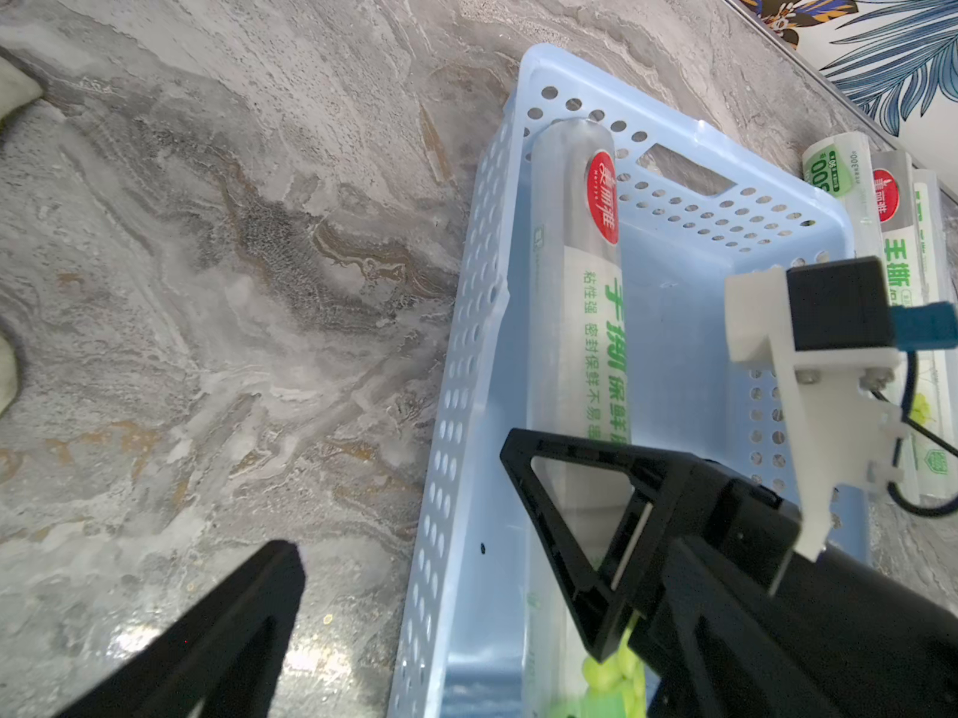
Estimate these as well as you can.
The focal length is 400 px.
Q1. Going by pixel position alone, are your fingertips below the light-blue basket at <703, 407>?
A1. yes

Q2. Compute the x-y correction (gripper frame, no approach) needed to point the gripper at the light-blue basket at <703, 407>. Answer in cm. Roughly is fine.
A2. right: 16cm and down: 9cm

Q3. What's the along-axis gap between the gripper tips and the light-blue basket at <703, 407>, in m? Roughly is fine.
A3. 0.18m

